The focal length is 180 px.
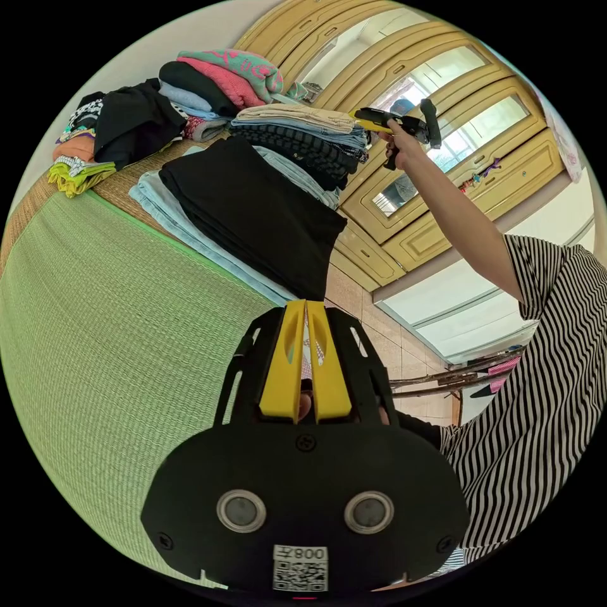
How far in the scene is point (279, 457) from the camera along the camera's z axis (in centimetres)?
4.3
